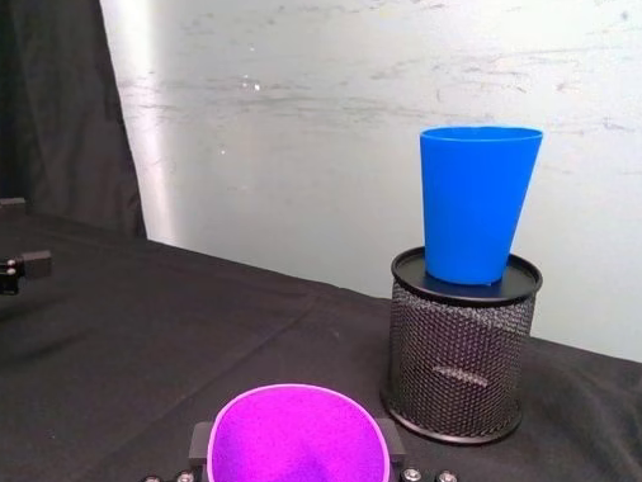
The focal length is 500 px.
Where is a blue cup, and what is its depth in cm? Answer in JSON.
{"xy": [476, 168], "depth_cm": 25.2}
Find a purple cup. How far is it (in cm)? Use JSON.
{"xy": [298, 459], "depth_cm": 16.8}
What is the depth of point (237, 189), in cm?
94.4
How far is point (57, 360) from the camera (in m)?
0.404
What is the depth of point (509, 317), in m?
0.265
